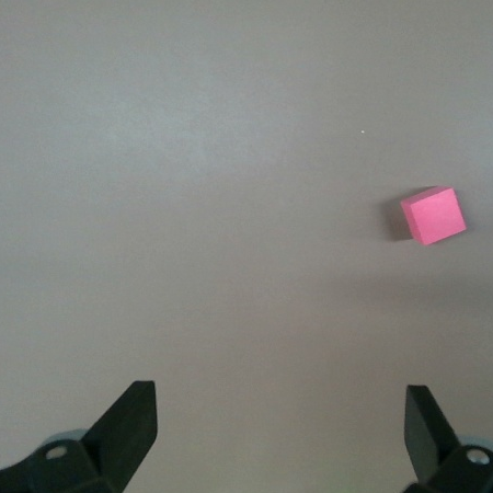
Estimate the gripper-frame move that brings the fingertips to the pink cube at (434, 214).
175 mm to the right / 72 mm up / 399 mm forward
